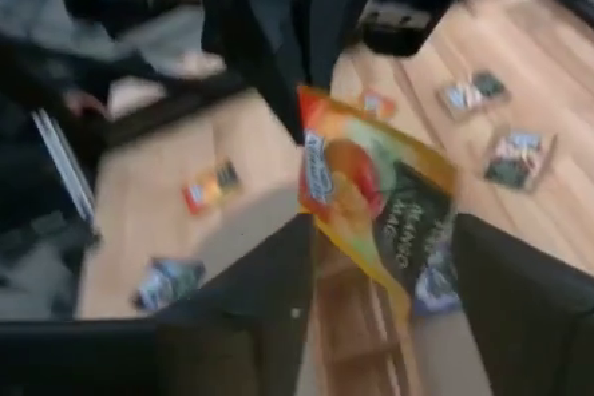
the packet at 371,209 distance (gripper tips): 27 mm
